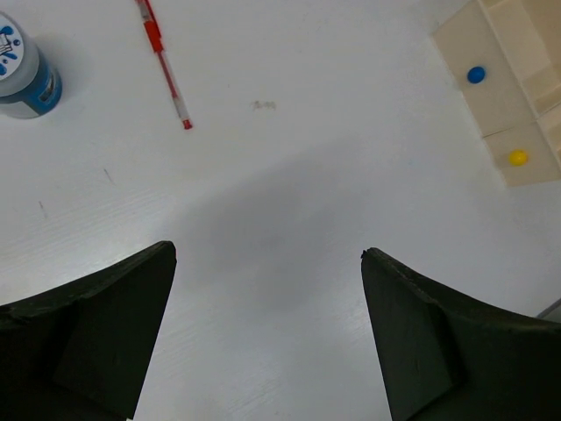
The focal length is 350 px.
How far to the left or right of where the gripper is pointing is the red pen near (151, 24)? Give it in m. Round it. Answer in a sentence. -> I need to move sideways to line up with the red pen near (151, 24), and the move is 0.13 m left.
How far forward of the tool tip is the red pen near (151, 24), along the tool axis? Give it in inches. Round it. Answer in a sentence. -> The forward offset of the red pen near (151, 24) from the gripper's fingertips along the gripper's pointing direction is 11 in.
